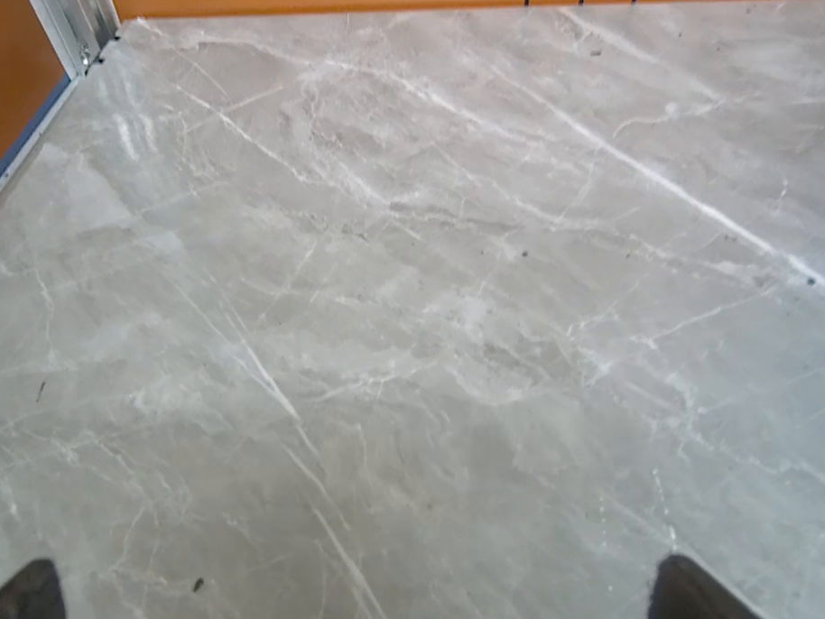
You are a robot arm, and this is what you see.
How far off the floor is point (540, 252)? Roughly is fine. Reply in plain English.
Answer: It's 0.00 m up.
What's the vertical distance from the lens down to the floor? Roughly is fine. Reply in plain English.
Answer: It's 0.20 m up.
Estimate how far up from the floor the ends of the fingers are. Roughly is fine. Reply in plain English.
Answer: The tips are 0.10 m up.
